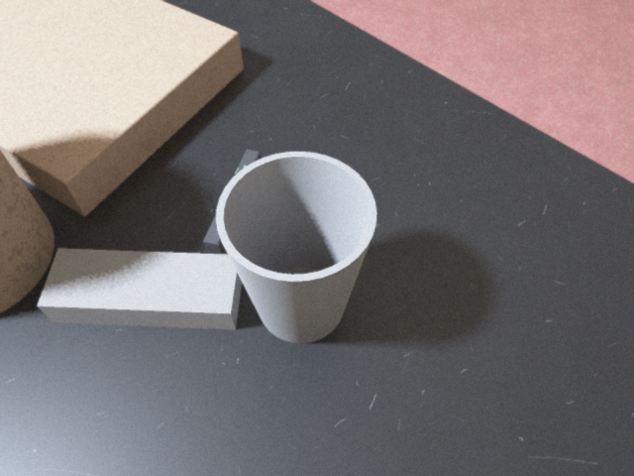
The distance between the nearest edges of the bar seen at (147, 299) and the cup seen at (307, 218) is 0.8 cm.
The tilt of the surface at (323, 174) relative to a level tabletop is 83 degrees.
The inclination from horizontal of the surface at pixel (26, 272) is 89 degrees.
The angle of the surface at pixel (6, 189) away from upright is 0 degrees.
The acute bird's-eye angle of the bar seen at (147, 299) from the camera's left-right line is 3 degrees.
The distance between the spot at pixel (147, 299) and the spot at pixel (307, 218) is 9.1 cm.
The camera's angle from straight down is 34 degrees.
